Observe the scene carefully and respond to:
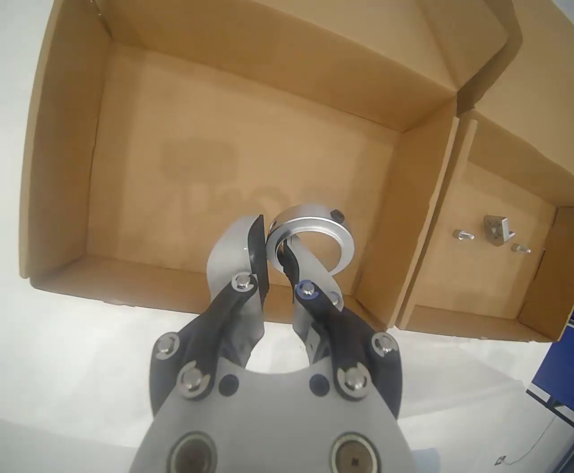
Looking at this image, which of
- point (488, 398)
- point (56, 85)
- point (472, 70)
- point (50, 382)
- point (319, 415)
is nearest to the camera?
point (319, 415)

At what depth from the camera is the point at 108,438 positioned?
0.240 meters

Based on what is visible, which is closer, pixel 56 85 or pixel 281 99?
pixel 56 85

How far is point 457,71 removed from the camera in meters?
0.182

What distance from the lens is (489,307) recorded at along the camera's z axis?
1.029ft

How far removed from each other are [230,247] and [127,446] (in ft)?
1.071

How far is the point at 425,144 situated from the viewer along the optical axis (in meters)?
0.214

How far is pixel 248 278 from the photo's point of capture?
0.306 feet

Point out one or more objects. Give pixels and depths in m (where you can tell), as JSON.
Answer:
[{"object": "small metal bracket", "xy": [496, 228], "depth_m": 0.282}, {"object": "silver ring collar", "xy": [313, 224]}]

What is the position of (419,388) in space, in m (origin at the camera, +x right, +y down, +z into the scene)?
(0.242, 0.258, 0.336)

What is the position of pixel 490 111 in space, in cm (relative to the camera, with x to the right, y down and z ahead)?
(19.8, -11.4, 18.5)

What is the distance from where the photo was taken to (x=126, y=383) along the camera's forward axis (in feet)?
0.780

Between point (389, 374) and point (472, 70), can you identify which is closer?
point (389, 374)

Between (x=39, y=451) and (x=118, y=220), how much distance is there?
27.9 cm

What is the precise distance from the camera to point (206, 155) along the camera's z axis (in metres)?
0.213

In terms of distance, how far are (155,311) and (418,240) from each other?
295 mm

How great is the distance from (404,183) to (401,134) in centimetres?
6.9

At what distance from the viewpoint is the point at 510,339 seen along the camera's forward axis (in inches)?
10.85
